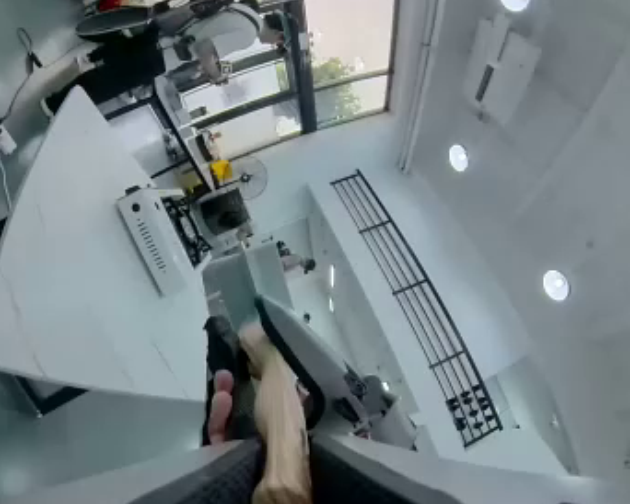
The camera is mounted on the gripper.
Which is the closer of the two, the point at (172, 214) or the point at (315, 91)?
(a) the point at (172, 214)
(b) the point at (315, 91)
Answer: (a)
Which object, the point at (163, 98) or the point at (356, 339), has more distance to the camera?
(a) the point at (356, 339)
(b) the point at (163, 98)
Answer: (a)
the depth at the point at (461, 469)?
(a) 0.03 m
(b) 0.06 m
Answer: (b)
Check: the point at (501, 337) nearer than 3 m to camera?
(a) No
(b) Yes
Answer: (a)
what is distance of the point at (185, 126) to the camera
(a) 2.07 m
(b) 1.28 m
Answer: (a)
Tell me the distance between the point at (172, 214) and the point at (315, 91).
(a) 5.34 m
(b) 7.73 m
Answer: (a)
